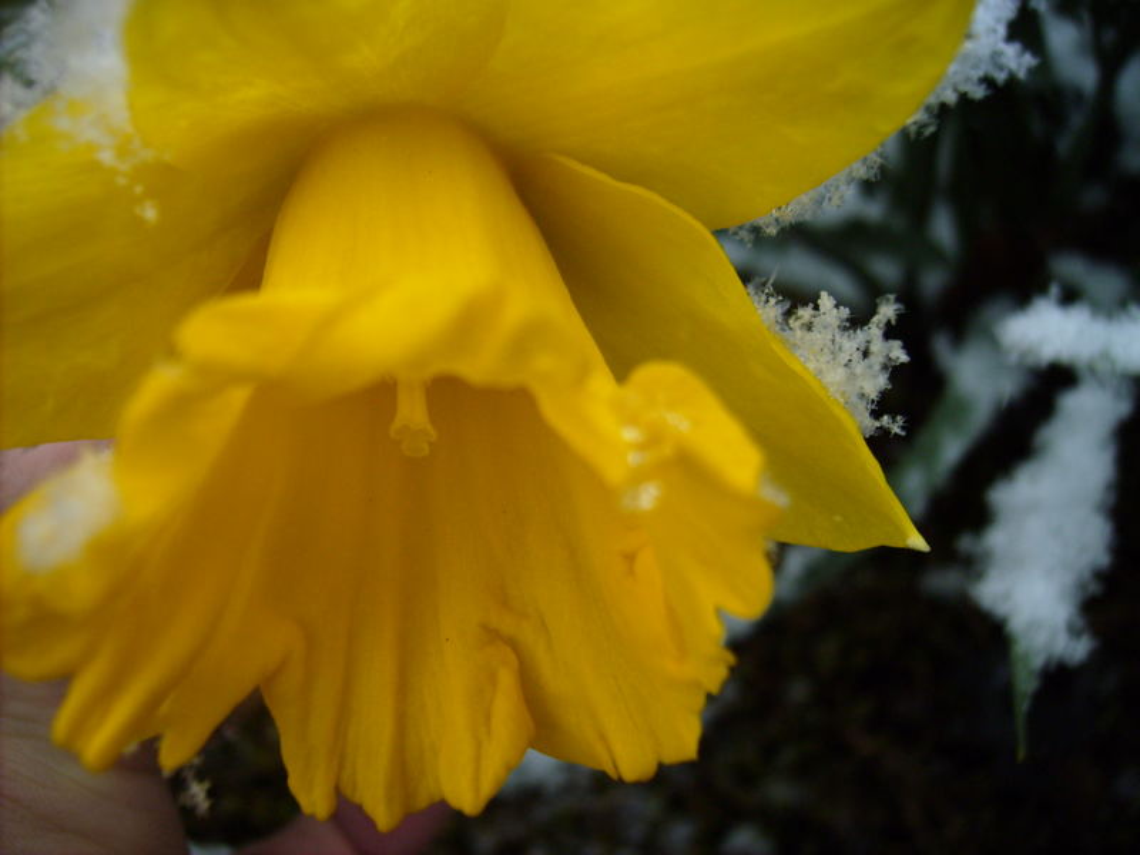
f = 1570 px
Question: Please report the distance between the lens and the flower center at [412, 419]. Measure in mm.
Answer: That's 99 millimetres.

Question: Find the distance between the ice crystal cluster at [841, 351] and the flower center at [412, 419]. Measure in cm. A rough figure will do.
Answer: It's about 3 centimetres.

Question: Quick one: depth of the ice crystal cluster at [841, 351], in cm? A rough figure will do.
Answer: I'd estimate 11 centimetres.

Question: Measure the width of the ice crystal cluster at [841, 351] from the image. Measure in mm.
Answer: I'd say 7 millimetres.

